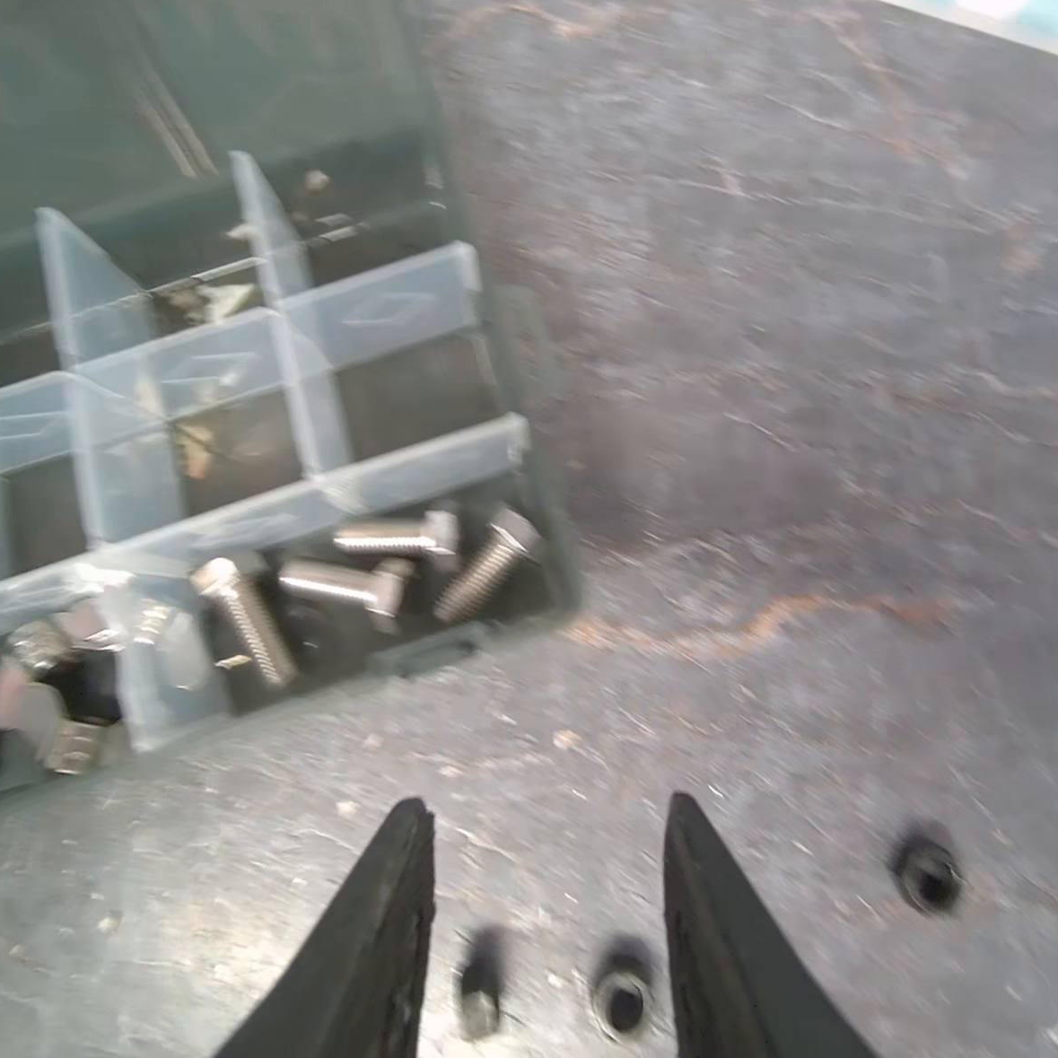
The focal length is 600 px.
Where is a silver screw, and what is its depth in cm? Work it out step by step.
Location: (219, 581)
Endpoints: (206, 563), (293, 677)
Apparent span = √((293 − 206)² + (677 − 563)²) = 143 px
True span ≈ 5.2 cm
Depth = focal length × true span / apparent span = 600 × 5.2 / 143 = 21.8 cm
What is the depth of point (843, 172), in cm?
29.0
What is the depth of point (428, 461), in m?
0.21
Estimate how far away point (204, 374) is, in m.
0.23
